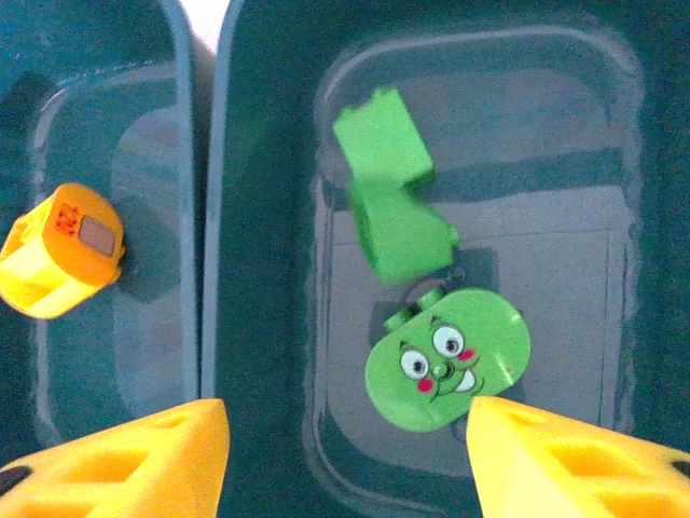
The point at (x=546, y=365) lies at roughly 176 mm from the camera.
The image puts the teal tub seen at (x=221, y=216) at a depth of 144 mm.
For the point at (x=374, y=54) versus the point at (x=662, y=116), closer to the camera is the point at (x=662, y=116).
